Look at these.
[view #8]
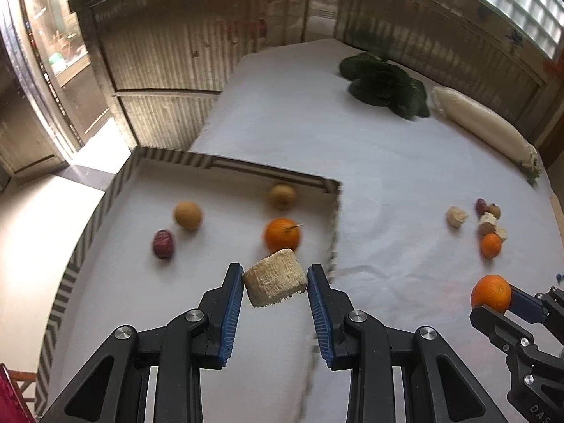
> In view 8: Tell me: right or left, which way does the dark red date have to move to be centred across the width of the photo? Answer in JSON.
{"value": "right"}
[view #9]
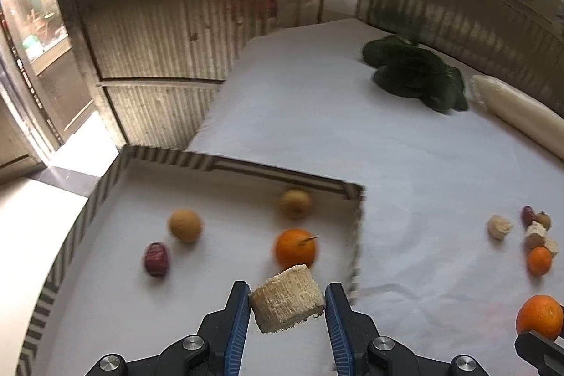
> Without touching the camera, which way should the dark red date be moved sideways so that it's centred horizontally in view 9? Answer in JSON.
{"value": "right"}
